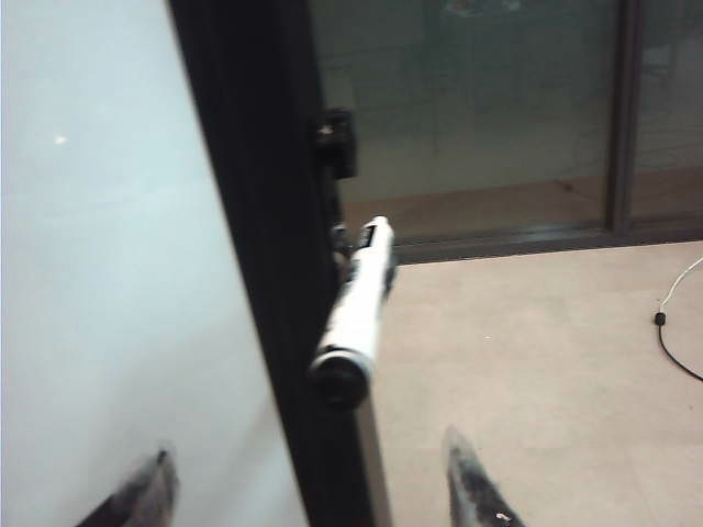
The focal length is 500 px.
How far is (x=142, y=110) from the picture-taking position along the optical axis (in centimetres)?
16.4

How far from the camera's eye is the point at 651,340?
1.30m

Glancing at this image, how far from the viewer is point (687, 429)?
1038mm

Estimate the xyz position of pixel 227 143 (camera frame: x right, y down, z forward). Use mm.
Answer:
(-41, -38, 158)

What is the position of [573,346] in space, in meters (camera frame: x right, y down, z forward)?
(0.568, 0.222, 1.319)

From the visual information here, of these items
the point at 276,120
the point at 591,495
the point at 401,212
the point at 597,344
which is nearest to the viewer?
the point at 276,120

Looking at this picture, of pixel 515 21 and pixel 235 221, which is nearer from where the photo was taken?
pixel 235 221

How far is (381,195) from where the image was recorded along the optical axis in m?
1.79

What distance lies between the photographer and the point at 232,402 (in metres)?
0.21

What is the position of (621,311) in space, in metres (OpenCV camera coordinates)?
(0.752, 0.141, 1.433)

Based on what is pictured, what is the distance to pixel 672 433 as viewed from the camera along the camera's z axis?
103.5 cm

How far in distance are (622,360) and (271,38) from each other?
1.34 meters

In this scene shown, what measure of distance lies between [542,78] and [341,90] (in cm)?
63.8

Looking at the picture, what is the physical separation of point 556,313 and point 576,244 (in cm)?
40.7

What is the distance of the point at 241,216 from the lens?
0.566 ft

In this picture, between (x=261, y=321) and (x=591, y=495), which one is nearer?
(x=261, y=321)

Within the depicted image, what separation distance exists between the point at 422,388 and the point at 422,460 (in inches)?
8.63

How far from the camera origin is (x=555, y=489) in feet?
3.16

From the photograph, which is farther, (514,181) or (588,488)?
(514,181)

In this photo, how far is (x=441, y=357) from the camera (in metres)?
1.35

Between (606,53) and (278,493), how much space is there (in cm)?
170.3

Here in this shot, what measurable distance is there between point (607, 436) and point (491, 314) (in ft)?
1.66

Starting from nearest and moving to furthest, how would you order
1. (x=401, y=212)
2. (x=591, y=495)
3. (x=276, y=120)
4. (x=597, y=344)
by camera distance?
1. (x=276, y=120)
2. (x=591, y=495)
3. (x=597, y=344)
4. (x=401, y=212)
